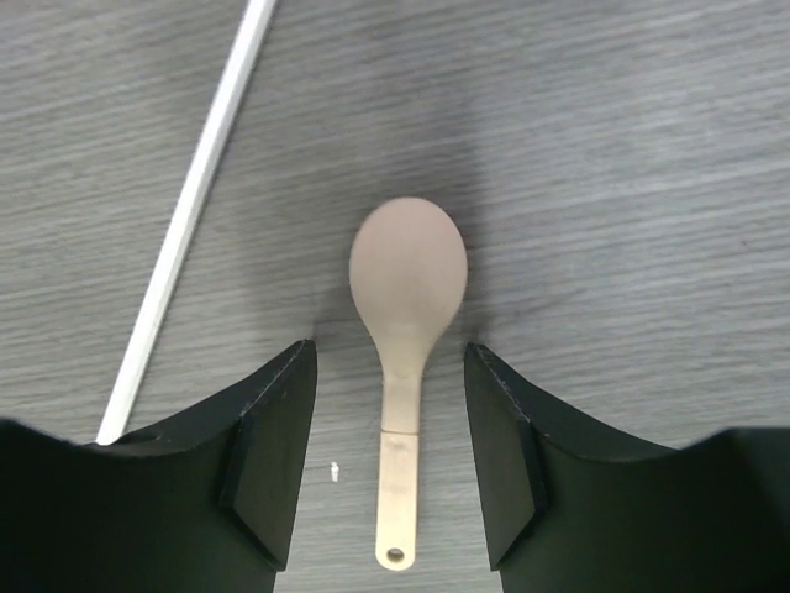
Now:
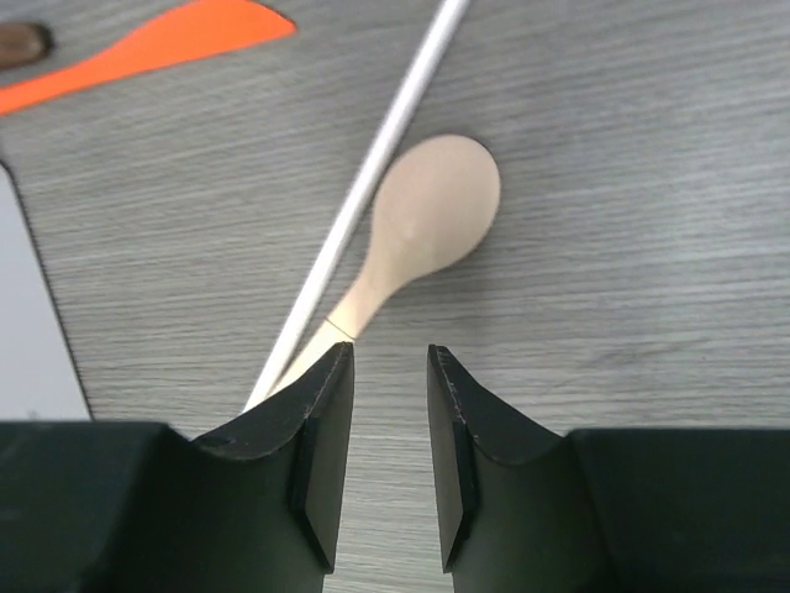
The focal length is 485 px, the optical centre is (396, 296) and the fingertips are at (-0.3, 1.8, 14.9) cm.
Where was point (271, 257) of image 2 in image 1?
[116, 239]
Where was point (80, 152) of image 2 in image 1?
out of view
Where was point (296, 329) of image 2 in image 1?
[151, 320]
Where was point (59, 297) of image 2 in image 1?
out of view
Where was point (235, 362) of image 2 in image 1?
[87, 367]
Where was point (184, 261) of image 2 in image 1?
[10, 251]
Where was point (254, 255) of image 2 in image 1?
[95, 237]
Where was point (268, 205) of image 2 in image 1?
[106, 177]
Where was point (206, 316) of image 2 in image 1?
[47, 316]
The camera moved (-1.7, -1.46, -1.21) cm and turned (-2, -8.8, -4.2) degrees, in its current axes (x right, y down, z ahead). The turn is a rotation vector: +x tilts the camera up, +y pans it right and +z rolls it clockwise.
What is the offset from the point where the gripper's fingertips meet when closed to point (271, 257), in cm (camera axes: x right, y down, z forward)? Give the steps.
Match in image 1: (116, 239)
Lens distortion: small
Corrected for the turn = (116, 239) rotated by (2, 8.8, 4.2) degrees = (212, 210)
Parallax in x = 212 − 271 = -59 px
Pixels from centre = 212 − 396 = -184 px
Depth = (focal length × move right − pixels from centre × move ahead) / parallax = (485 × (-1.7) − (-184) × (-1.21)) / (-59) = (-824.5 − 222.64) / (-59) = -1047.14 / (-59) = 17.7 cm
Right of the camera = (x − centre x) × depth / focal length = (271 − 396) × 17.7 / 485 = -4.6 cm
Down from the camera = (y − centre y) × depth / focal length = (257 − 296) × 17.7 / 485 = -1.4 cm
From the fingertips = (right, down, depth) − fingertips = (-4.6, -1.4, 17.7) − (-0.3, 1.8, 14.9) = (-4.3, -3.2, 2.8) cm
Is that point where the fingertips would close? no
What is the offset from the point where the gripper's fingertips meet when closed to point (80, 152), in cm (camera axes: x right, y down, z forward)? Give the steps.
Match in image 1: out of view, so can't triangulate
Depth by eye ≈ 17.1 cm
Right of the camera ≈ -11.3 cm
Down from the camera ≈ -5.1 cm
From the fingertips = (right, down, depth) − fingertips = (-11.3, -5.1, 17.1) − (-0.3, 1.8, 14.9) = (-11.0, -6.9, 2.2) cm
Is that point where the fingertips would close? no
